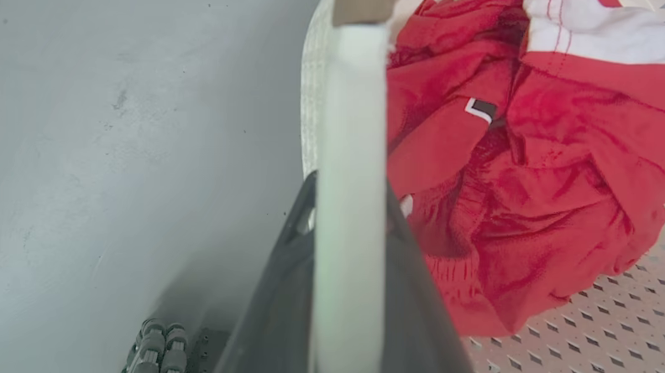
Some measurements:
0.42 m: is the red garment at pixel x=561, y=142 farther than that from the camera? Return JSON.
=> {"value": false}
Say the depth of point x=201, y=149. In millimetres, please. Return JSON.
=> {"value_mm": 397}
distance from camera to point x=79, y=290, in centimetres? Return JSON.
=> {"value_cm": 41.3}
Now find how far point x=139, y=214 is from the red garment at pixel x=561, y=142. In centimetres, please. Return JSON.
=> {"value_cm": 36.4}
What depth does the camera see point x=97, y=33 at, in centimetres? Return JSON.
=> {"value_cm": 35.3}
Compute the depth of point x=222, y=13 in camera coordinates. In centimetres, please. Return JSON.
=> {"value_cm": 36.6}
